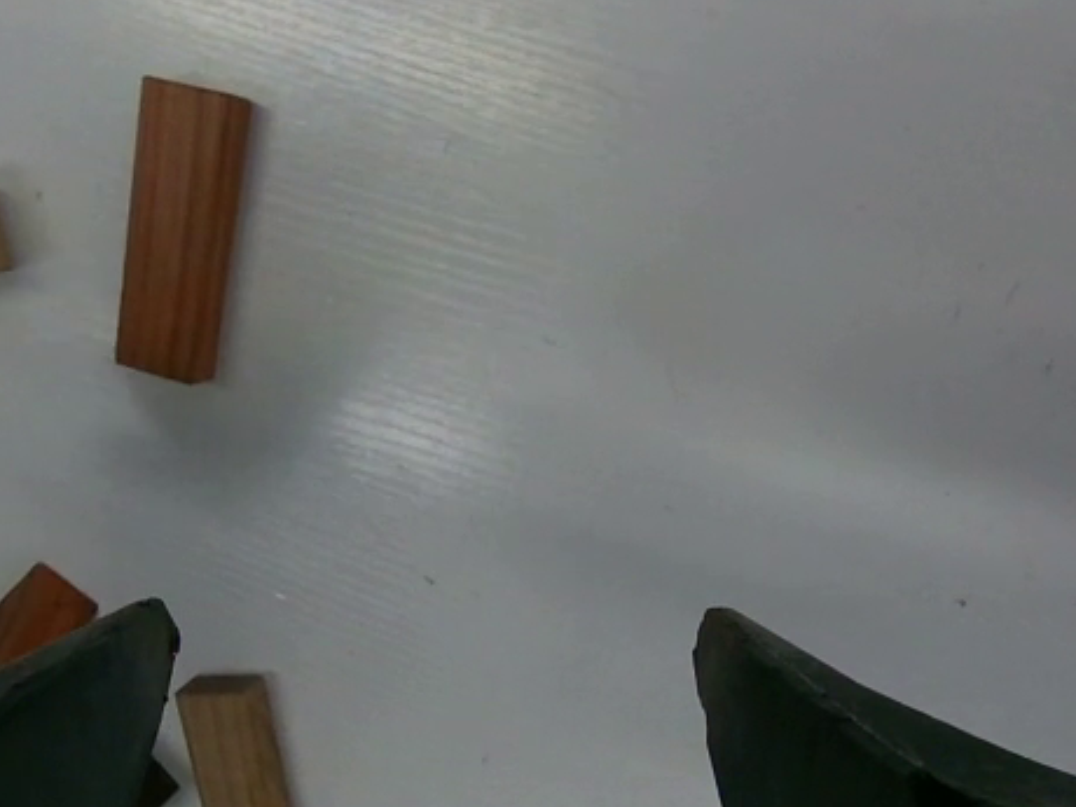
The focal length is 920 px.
Edge to edge, the reddish-brown wedge block @ (192, 129) spans 3cm.
The estimated depth of the reddish-brown wedge block @ (192, 129) from the camera is 27cm.
At full length, the reddish-brown wedge block @ (192, 129) measures close to 9cm.
